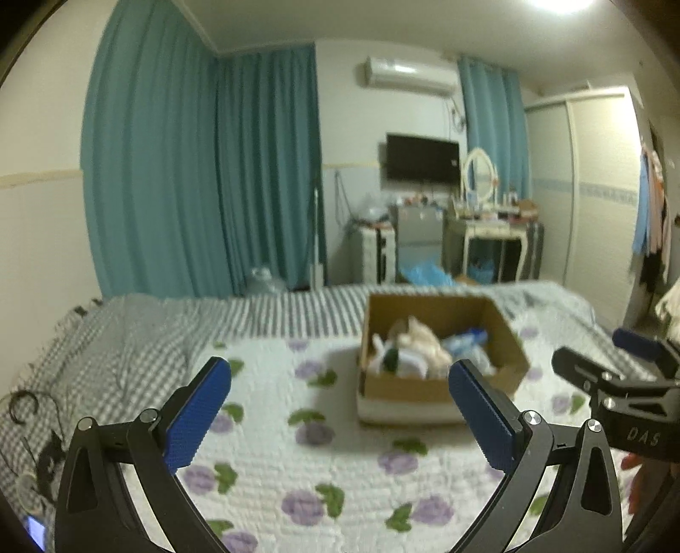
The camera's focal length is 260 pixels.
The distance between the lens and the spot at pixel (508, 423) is 0.060 m.
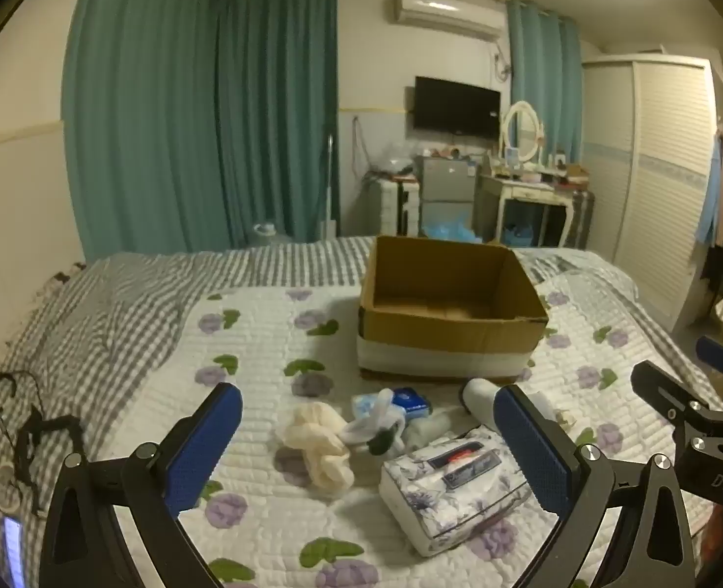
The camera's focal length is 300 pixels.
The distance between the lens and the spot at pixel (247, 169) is 2.078 m.
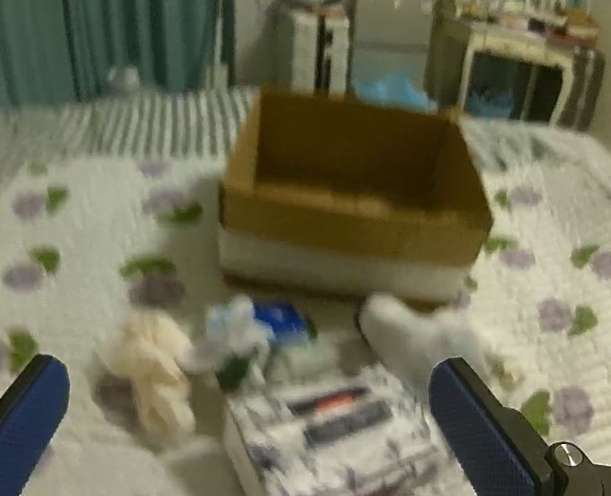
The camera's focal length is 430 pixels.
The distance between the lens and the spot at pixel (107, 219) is 0.427 m.
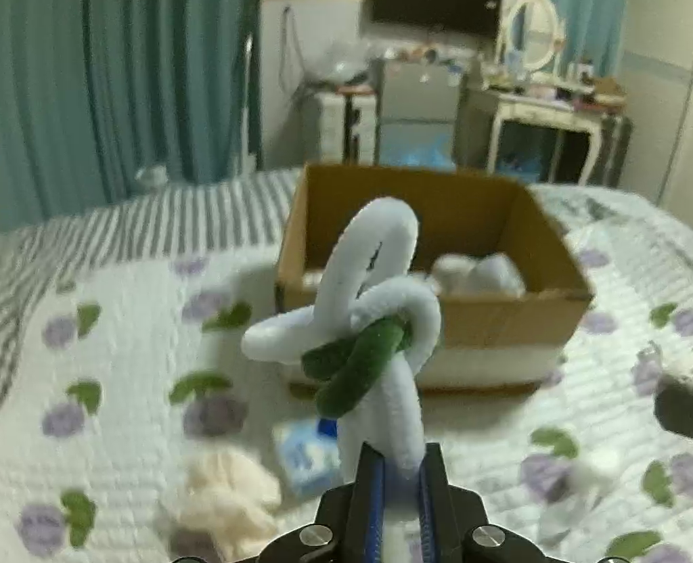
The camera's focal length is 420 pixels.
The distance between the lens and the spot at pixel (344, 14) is 1.868 m.
